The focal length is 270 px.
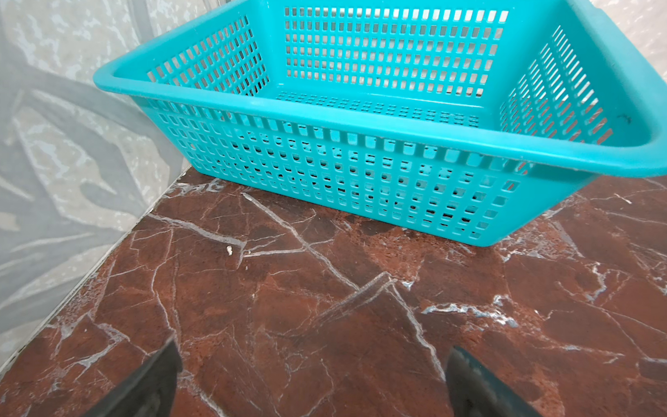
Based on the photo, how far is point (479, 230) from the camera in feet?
0.64

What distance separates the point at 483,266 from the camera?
8.17 inches

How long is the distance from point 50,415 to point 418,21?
429 millimetres

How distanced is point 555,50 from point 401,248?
0.656 feet

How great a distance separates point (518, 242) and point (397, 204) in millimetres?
98

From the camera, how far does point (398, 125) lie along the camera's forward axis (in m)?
0.14

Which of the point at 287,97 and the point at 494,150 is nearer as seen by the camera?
the point at 494,150

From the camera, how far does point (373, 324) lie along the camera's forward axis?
18.0 cm

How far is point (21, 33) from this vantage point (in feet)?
0.61

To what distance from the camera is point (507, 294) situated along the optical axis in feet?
0.63

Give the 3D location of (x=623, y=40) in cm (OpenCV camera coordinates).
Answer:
(18.1, -9.9, 18.9)

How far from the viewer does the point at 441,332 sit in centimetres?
17.7

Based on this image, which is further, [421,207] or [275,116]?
[421,207]

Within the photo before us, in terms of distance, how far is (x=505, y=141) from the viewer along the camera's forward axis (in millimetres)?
123

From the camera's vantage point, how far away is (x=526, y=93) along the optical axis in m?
0.27

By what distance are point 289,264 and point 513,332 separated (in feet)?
0.49

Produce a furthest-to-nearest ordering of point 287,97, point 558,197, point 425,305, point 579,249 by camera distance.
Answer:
point 287,97
point 579,249
point 425,305
point 558,197

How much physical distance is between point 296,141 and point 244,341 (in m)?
0.12

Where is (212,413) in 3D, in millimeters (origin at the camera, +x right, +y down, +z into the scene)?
(-67, 106, 148)

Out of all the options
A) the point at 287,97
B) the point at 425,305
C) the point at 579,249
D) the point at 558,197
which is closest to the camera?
the point at 558,197

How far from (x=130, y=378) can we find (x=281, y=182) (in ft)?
0.56

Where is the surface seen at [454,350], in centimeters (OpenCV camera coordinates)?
(3.9, 4.3, 9.4)
